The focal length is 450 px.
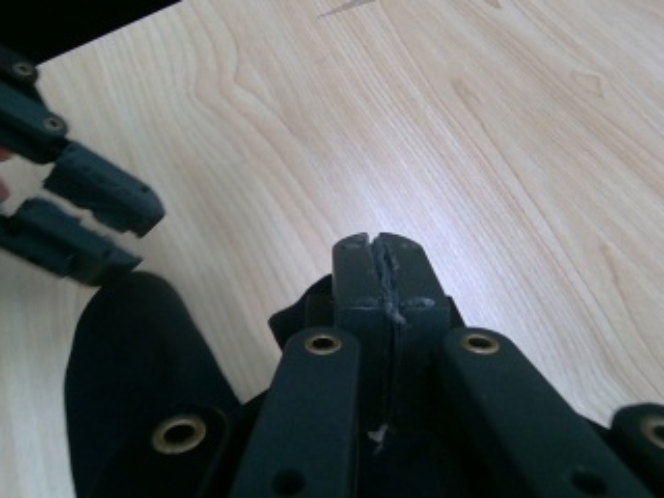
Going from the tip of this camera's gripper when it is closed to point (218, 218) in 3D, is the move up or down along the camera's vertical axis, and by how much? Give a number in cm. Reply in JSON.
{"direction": "up", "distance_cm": 2.2}

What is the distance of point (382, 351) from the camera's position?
0.080 meters

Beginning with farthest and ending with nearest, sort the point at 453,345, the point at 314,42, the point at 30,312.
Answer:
the point at 314,42
the point at 30,312
the point at 453,345

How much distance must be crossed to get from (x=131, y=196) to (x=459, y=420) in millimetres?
146

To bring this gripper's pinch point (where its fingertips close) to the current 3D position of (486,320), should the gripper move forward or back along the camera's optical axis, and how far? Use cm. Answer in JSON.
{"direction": "forward", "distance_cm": 8.1}

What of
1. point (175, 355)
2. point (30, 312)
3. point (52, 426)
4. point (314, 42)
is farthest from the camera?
point (314, 42)

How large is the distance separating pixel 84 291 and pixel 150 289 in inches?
2.27

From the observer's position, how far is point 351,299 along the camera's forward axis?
80 millimetres

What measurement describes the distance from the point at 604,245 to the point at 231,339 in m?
0.173

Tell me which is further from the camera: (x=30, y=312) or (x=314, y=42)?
(x=314, y=42)

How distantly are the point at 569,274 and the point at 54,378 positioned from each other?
0.781 ft

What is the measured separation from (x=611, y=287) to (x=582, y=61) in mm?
130

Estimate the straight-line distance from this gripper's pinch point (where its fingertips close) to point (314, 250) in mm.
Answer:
108

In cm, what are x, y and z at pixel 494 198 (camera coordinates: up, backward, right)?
(2.5, -21.6, 7.9)

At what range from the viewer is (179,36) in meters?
0.293

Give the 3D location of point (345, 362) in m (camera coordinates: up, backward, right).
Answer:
(-0.017, -0.067, 0.002)

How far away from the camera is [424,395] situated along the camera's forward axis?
0.263 feet

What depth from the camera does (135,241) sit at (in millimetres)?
234

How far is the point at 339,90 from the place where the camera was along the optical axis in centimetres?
25.7

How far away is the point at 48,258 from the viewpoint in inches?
5.76

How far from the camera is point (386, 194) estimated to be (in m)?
0.225

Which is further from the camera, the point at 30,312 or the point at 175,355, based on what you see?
the point at 30,312

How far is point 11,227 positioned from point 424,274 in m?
0.129

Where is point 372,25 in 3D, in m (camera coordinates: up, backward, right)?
(0.136, -0.274, 0.025)

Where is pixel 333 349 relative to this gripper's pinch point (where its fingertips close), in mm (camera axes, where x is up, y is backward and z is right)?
(-9, 42, -10)

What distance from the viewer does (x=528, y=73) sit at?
0.244 m

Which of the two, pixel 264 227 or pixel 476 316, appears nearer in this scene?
pixel 476 316
